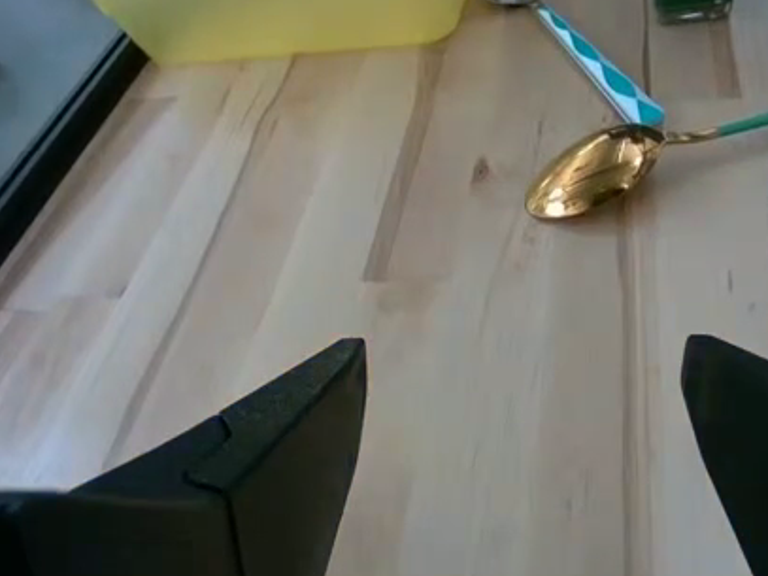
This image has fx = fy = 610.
Along the gripper's forward direction, how far do the fingertips have left to the teal patterned handle at [568, 31]? Roughly is fine.
Answer: 27 cm
How far should you strafe to line up with the teal patterned handle at [568, 31]? Roughly is fine.
Answer: Right: 4 cm
From what the wrist cam shows, up or down to be dead-on the teal patterned handle at [568, 31]?
Answer: Up
